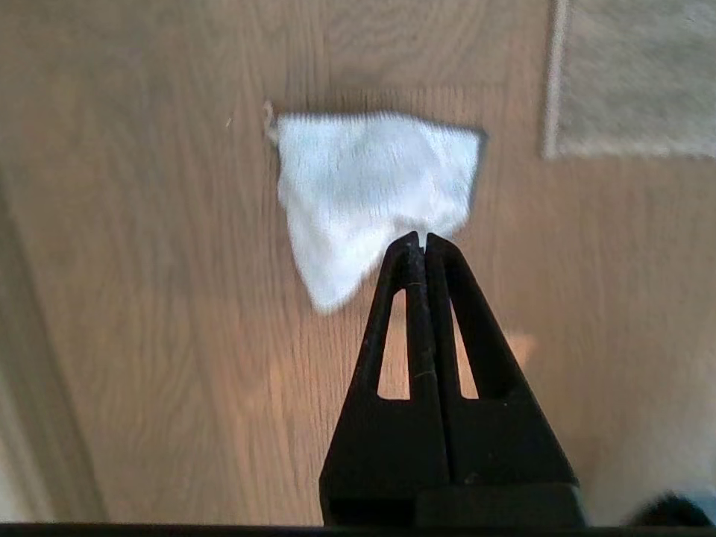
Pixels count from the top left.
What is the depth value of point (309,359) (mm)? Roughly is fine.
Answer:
About 440 millimeters.
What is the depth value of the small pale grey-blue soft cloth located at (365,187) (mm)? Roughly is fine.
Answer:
About 314 millimeters.
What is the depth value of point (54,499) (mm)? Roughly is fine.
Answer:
About 420 millimeters.
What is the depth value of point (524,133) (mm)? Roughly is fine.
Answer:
About 366 millimeters.
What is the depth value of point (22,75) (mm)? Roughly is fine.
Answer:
About 342 millimeters.
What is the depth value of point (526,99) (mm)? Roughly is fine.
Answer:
About 356 millimeters.
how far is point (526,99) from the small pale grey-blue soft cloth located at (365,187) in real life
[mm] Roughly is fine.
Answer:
About 146 millimeters.
